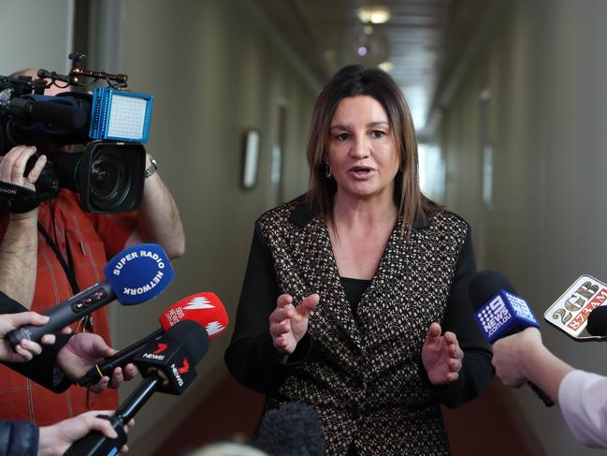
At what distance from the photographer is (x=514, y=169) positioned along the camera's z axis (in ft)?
17.1

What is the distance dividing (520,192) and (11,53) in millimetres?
3457

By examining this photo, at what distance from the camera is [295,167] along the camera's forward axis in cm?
1001

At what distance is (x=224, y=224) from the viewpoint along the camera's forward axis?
18.8 feet

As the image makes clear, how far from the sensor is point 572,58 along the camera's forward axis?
3.44 m

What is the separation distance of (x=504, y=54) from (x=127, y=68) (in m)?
3.55

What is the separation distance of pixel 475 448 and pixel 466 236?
283 cm

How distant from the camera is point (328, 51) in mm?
9273

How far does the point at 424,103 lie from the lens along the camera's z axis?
13.9 meters

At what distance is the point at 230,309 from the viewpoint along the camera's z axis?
6.11 metres

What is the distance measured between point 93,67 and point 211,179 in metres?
1.89

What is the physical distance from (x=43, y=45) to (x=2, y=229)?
1.15 metres

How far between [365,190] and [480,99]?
655 centimetres

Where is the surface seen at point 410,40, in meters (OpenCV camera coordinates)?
(1.16, -2.03, 8.29)

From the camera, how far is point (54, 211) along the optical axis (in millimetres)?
1857

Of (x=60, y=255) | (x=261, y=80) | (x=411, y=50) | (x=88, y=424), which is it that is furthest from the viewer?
(x=411, y=50)

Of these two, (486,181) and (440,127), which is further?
(440,127)

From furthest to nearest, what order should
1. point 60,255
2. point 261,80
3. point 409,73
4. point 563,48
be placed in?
point 409,73 > point 261,80 > point 563,48 > point 60,255

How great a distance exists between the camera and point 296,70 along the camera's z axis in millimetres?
9727

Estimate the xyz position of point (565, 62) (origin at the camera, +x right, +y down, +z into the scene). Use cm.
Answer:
(124, -78, 362)

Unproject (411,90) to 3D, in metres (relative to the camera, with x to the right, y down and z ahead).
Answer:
(1.72, -2.20, 12.21)

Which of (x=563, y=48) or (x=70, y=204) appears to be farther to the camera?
(x=563, y=48)

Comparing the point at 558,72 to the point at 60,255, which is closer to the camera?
the point at 60,255
